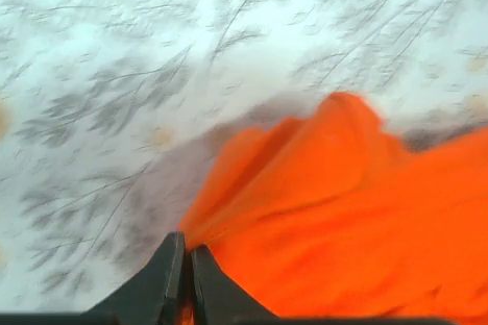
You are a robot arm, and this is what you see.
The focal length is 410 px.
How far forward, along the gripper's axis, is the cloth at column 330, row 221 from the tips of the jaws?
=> 7 cm.
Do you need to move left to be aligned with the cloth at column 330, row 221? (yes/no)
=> No.
